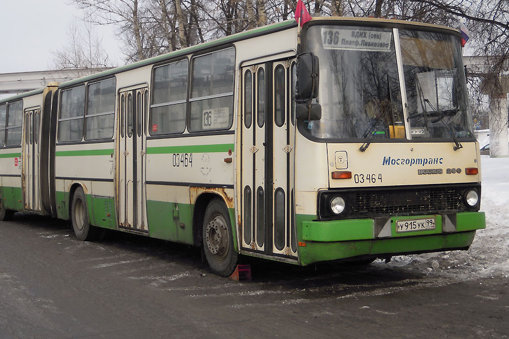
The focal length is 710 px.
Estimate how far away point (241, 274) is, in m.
8.812
